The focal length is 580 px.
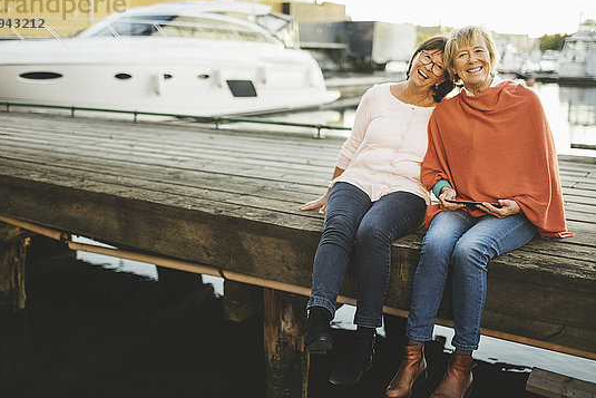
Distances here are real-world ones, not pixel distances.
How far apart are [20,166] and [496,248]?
3.30 meters

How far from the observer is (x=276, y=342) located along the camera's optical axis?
10.4 feet

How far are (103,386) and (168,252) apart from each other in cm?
144

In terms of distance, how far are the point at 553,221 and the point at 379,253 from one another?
2.54 feet

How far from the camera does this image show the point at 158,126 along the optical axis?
263 inches

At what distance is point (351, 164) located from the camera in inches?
108

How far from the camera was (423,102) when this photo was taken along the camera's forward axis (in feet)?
8.89

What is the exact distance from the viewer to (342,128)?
538cm

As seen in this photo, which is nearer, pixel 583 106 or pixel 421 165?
pixel 421 165

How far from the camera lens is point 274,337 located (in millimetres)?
3174

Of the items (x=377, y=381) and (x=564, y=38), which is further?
(x=564, y=38)

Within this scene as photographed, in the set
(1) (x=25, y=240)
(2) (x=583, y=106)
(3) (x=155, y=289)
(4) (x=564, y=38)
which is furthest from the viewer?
(4) (x=564, y=38)

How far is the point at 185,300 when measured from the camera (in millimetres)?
5257

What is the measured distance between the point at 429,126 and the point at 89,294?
386 centimetres

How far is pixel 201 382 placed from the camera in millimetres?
4020

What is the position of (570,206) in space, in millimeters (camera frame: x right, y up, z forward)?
(1495, -43, 3179)

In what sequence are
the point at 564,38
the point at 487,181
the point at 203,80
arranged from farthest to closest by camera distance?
the point at 564,38, the point at 203,80, the point at 487,181

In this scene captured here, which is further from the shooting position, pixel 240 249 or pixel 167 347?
pixel 167 347

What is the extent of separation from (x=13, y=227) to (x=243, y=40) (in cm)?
1045

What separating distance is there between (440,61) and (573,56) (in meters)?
32.0

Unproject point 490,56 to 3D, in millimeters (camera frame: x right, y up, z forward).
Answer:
(797, 590, 2393)

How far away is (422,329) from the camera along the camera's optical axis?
223 centimetres

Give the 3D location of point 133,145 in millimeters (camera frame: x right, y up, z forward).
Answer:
(-1488, 483, 5217)
